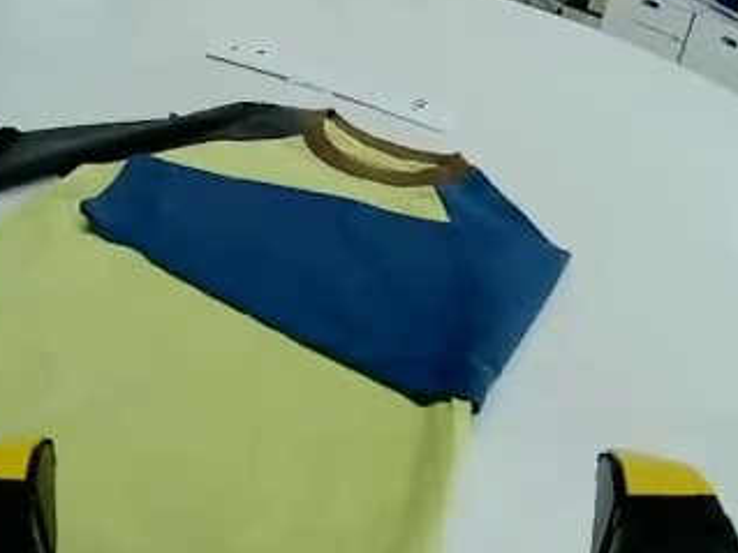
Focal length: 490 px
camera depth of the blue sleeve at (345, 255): 0.298 meters
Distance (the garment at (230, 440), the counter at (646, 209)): 0.382 meters
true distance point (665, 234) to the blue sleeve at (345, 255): 0.278 meters
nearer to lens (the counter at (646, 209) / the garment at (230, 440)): the garment
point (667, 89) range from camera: 0.623 meters
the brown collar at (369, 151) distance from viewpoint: 0.383 meters
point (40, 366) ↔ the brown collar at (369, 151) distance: 0.286 meters
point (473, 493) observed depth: 0.210 meters
